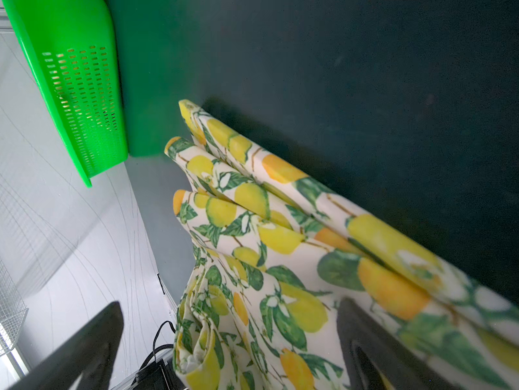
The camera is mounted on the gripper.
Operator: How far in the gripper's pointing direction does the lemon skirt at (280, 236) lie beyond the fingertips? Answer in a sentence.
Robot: Measured along the approach axis, the fingertips are short of the lemon skirt at (280, 236) by 2.0 cm.
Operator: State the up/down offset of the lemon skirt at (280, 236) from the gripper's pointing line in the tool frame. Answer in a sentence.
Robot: Measured in the wrist cam image, the lemon skirt at (280, 236)'s vertical distance from the end effector's aim line is 2.4 cm up.
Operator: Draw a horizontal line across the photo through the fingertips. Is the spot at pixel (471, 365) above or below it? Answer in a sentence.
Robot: In the photo, the spot at pixel (471, 365) is below the fingertips.
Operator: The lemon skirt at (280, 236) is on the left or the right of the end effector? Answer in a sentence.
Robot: Relative to my fingers, the lemon skirt at (280, 236) is on my right.
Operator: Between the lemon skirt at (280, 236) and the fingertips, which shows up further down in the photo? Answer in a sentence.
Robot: The fingertips are further down in the photo.
